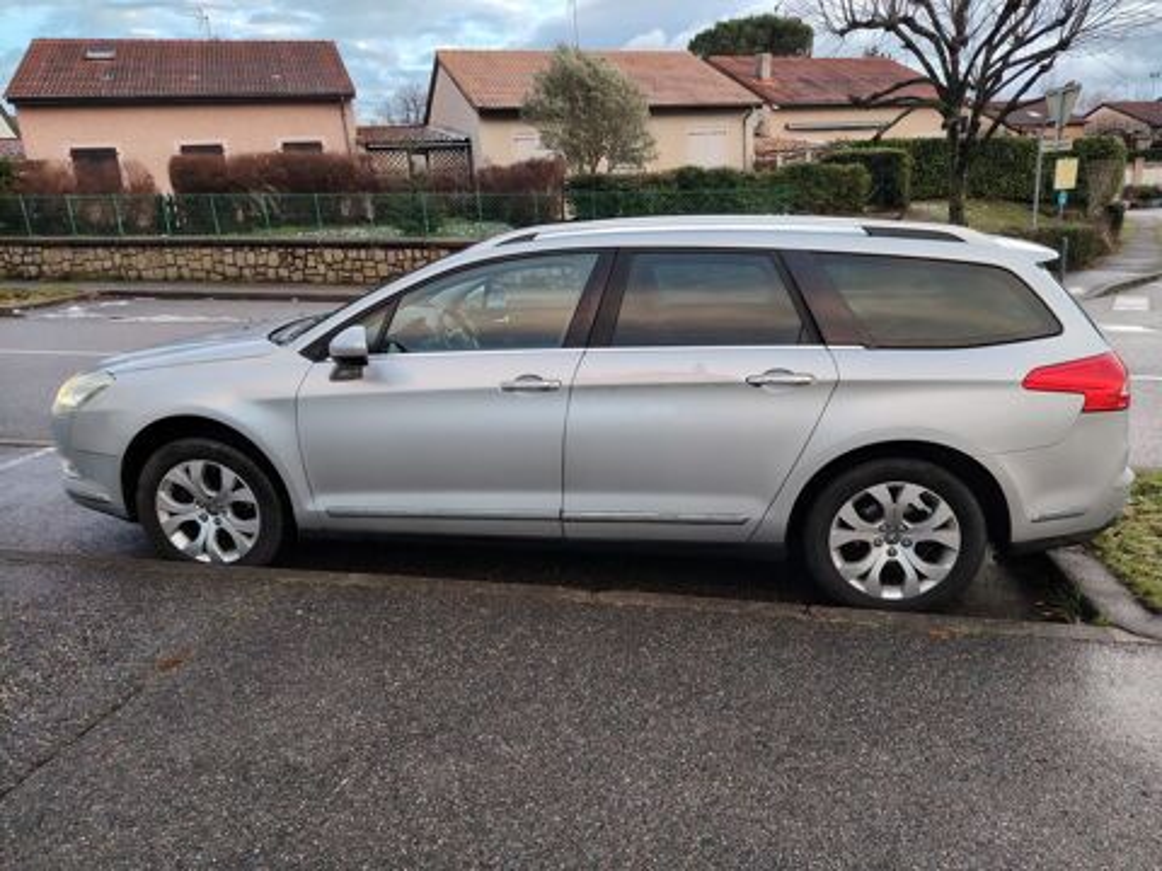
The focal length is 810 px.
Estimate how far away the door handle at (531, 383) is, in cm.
302.9
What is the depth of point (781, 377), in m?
2.848
